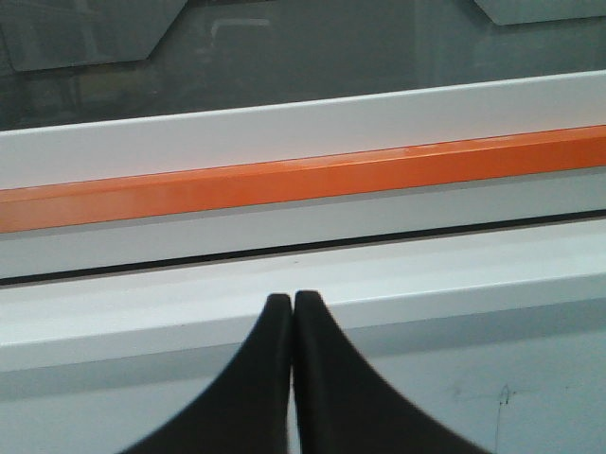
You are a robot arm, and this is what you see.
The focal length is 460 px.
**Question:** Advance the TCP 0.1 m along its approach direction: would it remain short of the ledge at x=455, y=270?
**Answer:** Yes

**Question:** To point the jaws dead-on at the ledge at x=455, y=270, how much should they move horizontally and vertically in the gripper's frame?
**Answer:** 0.107 m to the right, 0.075 m down

